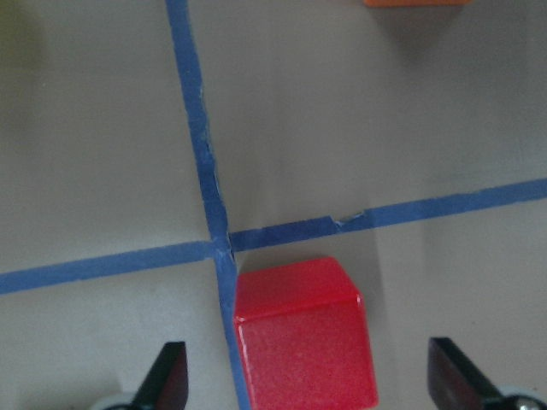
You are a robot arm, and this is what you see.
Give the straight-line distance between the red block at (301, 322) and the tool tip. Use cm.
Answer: Approximately 1.9 cm.
